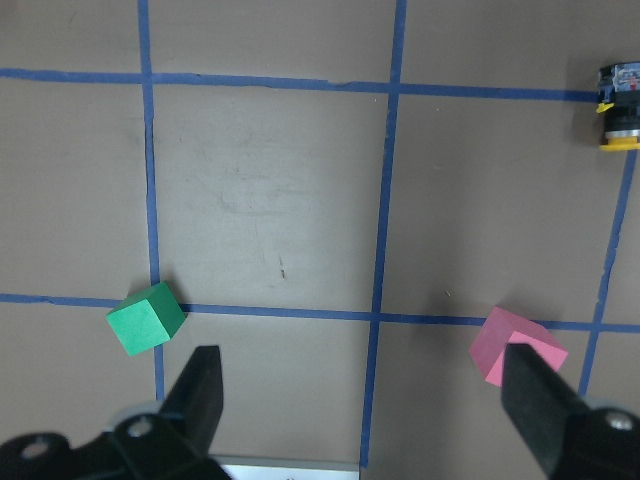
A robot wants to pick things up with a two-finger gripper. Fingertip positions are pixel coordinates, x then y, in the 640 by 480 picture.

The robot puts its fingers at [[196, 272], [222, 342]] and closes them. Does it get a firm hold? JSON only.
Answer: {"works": false, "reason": "misses"}

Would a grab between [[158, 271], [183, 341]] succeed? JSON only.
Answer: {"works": true}

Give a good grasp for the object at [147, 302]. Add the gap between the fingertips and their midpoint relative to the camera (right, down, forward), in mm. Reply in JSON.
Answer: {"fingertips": [[134, 276], [174, 347]], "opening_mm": 87, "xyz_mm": [-181, 78, 489]}

